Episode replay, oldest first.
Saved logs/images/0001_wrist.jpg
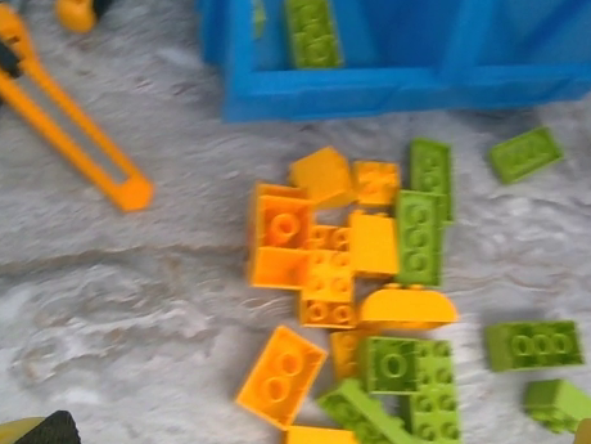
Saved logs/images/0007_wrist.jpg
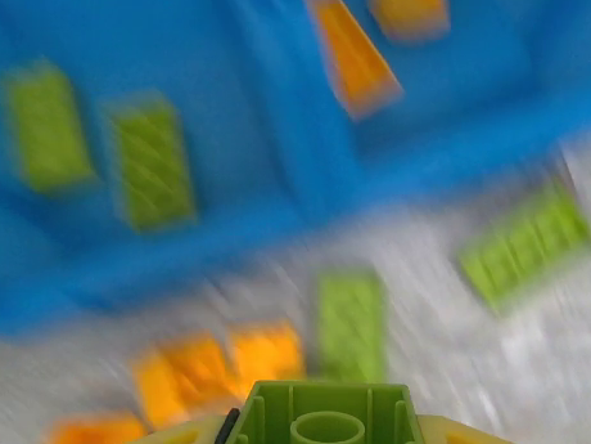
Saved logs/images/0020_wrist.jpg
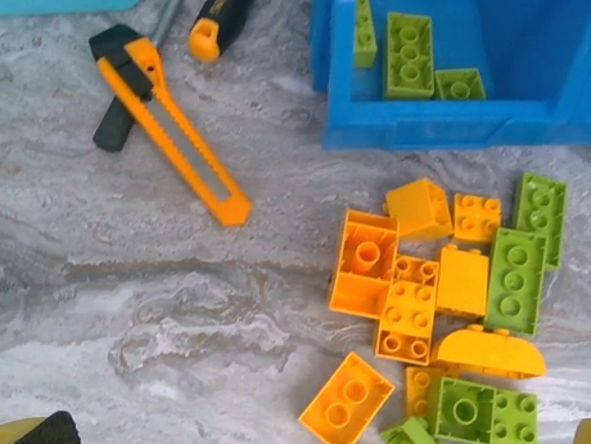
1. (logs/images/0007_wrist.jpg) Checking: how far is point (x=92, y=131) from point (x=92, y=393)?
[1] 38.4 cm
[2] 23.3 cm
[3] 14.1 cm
[3] 14.1 cm
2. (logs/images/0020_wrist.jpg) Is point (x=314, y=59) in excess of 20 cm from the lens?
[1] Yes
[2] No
[1] Yes
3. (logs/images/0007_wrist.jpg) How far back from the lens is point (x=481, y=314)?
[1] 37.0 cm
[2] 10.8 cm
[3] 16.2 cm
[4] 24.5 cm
[4] 24.5 cm
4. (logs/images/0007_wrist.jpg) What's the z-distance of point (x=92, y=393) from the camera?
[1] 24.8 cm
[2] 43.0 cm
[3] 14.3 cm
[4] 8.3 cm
[1] 24.8 cm
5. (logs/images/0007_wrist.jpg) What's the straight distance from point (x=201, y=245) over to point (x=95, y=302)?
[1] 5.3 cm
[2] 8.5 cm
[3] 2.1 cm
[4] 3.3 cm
[1] 5.3 cm
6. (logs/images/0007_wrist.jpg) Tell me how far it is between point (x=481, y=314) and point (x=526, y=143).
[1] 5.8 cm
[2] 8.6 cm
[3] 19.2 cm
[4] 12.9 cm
[2] 8.6 cm
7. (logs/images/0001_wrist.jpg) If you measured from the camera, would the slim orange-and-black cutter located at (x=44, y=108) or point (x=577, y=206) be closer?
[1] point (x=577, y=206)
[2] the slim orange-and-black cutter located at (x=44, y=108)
[2] the slim orange-and-black cutter located at (x=44, y=108)
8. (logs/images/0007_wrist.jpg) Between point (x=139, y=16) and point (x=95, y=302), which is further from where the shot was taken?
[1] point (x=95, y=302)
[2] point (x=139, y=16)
[2] point (x=139, y=16)
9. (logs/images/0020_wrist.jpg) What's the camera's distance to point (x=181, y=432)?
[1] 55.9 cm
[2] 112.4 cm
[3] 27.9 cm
[3] 27.9 cm
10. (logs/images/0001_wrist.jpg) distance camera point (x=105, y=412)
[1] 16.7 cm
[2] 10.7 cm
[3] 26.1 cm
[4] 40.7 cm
[3] 26.1 cm
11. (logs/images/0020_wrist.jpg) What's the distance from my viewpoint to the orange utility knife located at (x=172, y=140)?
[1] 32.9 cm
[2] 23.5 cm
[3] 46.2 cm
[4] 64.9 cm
[1] 32.9 cm
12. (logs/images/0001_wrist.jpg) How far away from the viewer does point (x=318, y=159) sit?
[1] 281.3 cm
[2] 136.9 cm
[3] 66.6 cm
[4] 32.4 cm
[4] 32.4 cm
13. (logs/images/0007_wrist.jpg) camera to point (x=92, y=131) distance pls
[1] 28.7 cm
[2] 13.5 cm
[1] 28.7 cm
